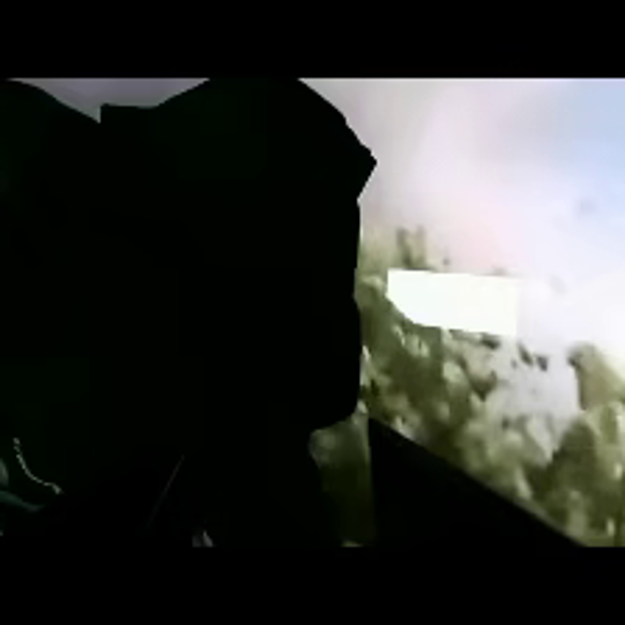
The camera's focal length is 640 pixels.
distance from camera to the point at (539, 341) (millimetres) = 310
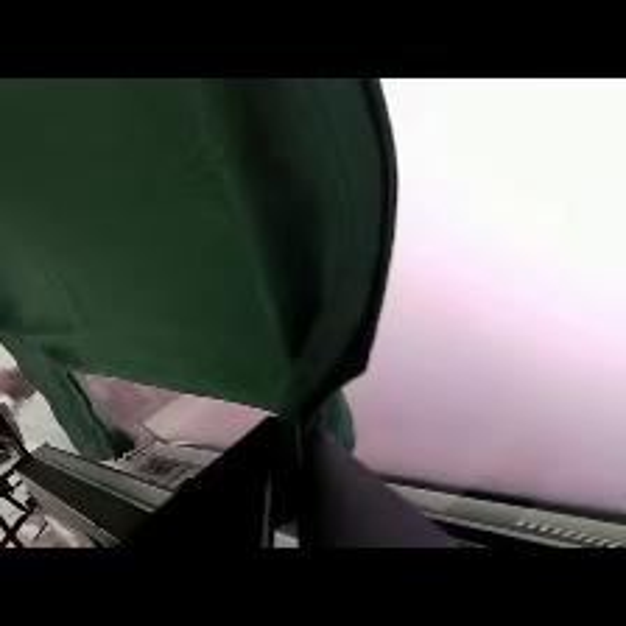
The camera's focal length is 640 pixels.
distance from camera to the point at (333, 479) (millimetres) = 124
